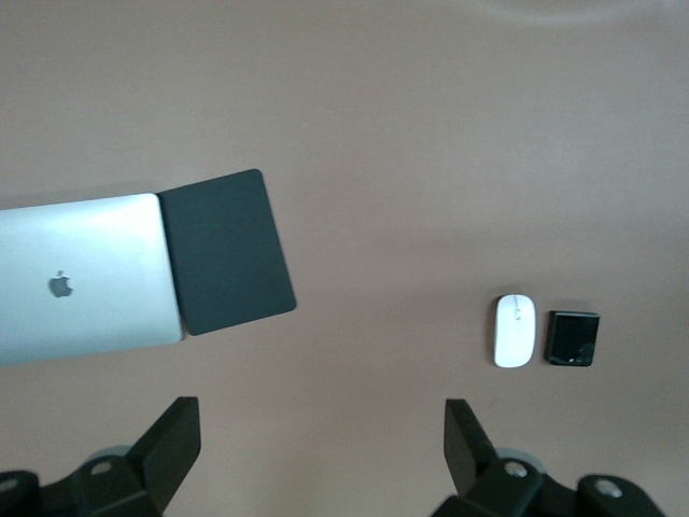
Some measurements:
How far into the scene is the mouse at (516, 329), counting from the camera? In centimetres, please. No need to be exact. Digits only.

61

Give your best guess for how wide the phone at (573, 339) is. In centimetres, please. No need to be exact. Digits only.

8

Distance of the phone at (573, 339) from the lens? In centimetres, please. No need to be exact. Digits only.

63

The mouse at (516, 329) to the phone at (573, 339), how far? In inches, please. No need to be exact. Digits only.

4

